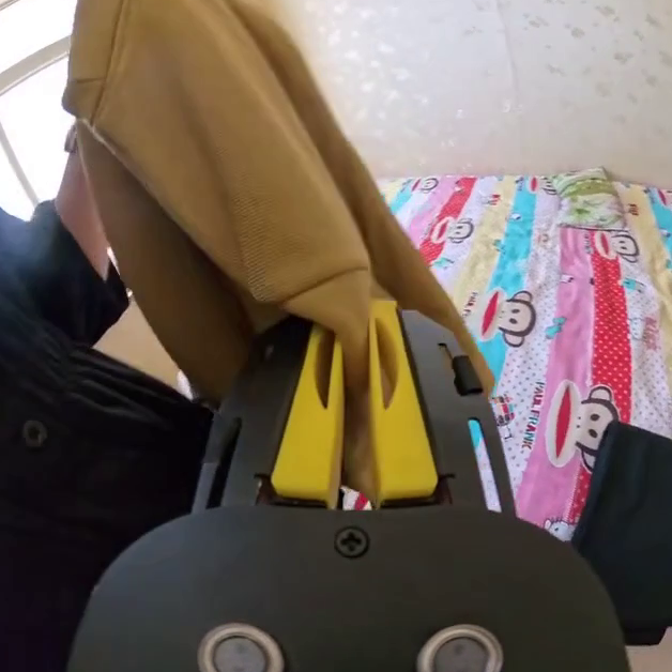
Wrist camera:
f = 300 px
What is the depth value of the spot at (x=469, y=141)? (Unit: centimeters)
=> Around 115.0 centimeters.
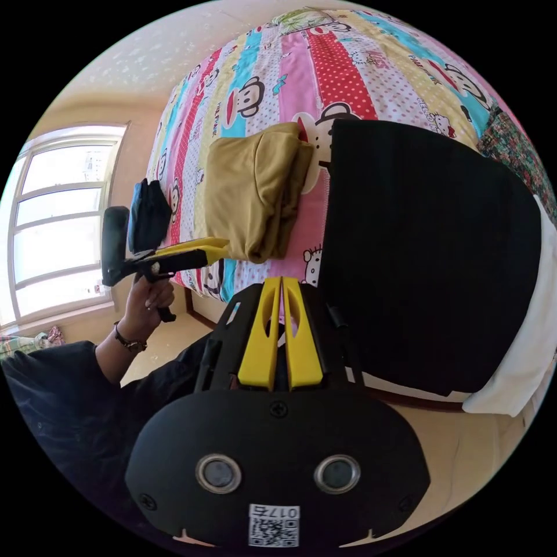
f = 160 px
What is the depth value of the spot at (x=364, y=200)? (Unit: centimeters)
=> Around 14.9 centimeters.
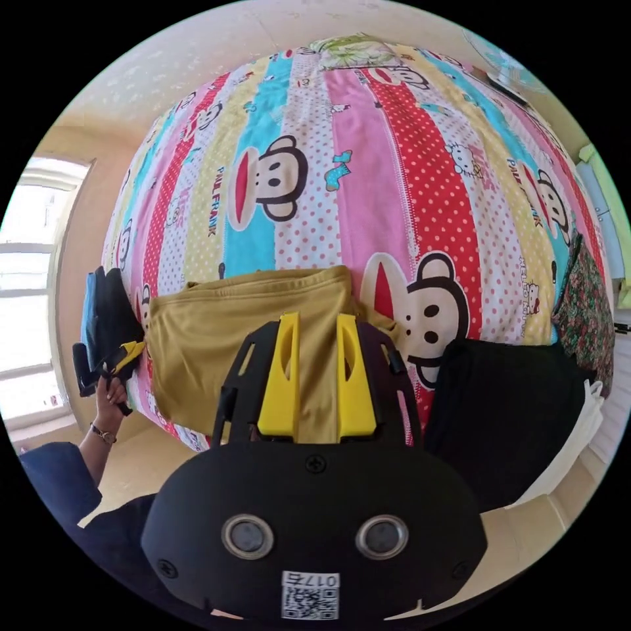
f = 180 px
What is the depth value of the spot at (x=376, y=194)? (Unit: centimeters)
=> Around 21.7 centimeters.
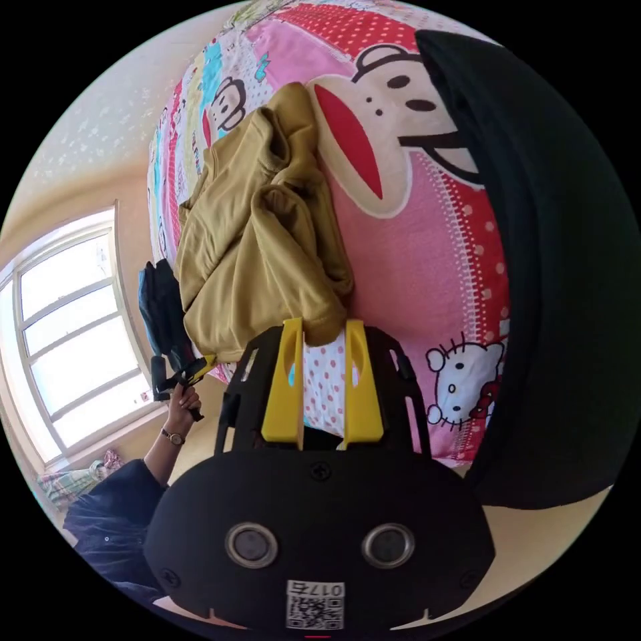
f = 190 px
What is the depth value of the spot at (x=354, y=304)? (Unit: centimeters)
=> Around 15.3 centimeters.
